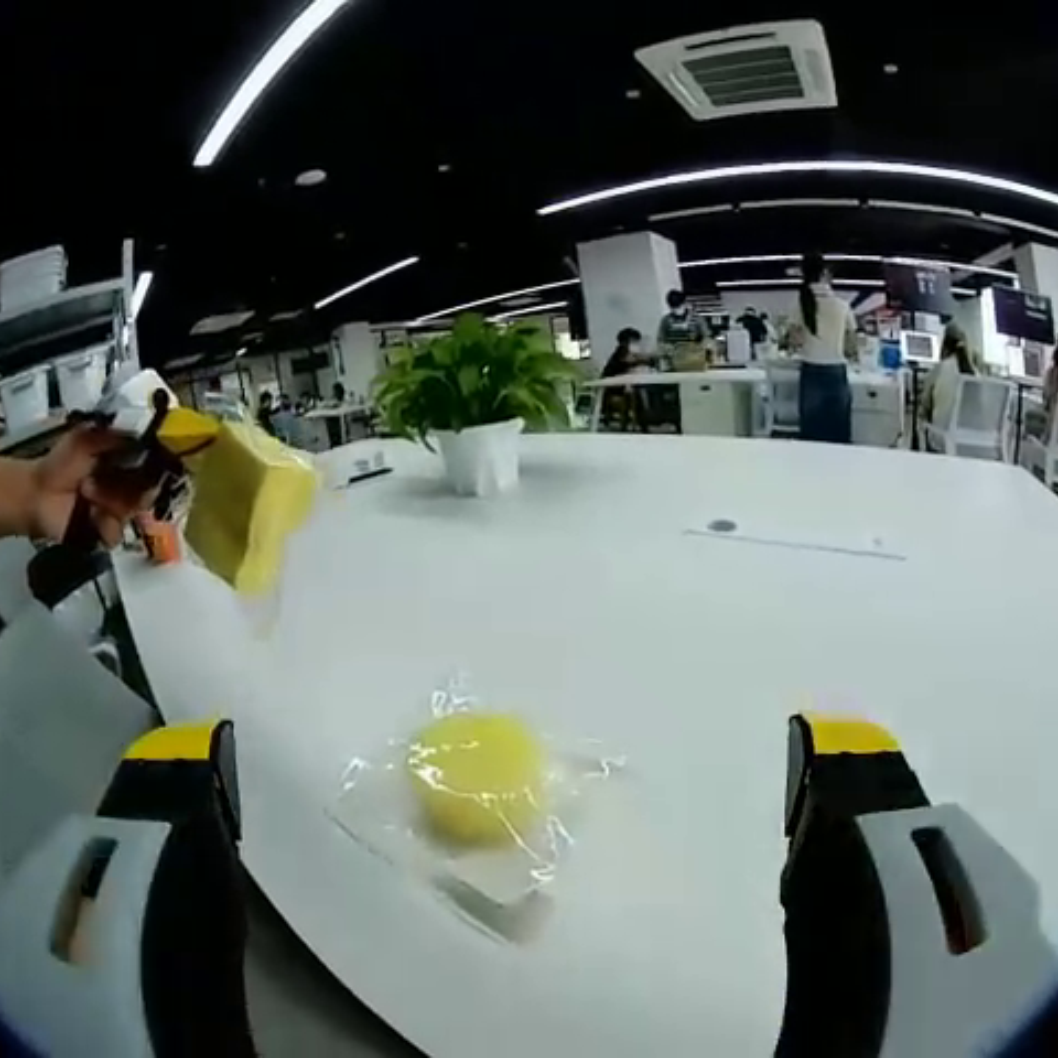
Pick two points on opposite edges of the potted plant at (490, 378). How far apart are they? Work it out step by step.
True size: about 29.6 cm
Endpoints: (427, 447), (537, 329)
Apparent size = sqrt((537 - 427)^2 + (447 - 329)^2) = 161 px
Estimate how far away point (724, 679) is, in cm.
30.6
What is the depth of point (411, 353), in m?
0.77
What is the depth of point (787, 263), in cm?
514.6
